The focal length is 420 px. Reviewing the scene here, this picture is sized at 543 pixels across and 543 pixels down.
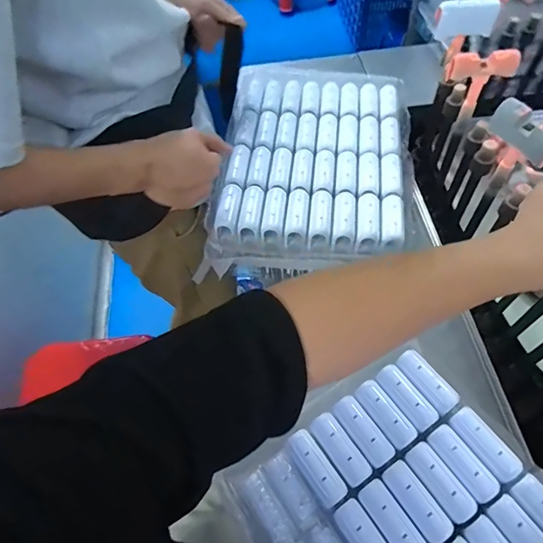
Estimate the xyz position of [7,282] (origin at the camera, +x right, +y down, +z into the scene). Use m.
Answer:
(-0.525, 0.023, 0.830)

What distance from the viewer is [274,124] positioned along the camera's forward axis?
66.6 centimetres

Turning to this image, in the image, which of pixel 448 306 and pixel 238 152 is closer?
pixel 448 306

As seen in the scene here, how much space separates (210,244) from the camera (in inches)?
23.51

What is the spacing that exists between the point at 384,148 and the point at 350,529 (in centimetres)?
49.4

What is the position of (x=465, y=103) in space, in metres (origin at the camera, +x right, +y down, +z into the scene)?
(0.258, -0.225, 0.557)

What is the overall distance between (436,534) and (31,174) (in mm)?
513

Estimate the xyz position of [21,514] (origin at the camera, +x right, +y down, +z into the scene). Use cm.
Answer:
(-14.1, 13.7, 23.6)

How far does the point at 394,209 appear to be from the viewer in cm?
56.5

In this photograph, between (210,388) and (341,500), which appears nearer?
(210,388)

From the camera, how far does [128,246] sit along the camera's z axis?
0.670 m

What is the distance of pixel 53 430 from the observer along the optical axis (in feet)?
0.751

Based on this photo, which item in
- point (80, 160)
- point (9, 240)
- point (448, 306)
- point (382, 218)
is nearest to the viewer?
point (448, 306)

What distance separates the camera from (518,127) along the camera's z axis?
1.466 feet

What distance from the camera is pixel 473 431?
17.31 inches

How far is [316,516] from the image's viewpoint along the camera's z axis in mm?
437

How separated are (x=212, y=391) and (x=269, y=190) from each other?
0.378 metres

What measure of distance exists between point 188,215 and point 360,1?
235.2 centimetres

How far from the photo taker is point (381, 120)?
0.659 m

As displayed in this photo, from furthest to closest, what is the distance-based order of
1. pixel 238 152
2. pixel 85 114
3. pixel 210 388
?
pixel 238 152 → pixel 85 114 → pixel 210 388

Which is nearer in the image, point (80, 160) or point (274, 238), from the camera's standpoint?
point (80, 160)

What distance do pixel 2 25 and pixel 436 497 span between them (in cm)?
55.6

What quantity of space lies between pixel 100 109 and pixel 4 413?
36.4 cm
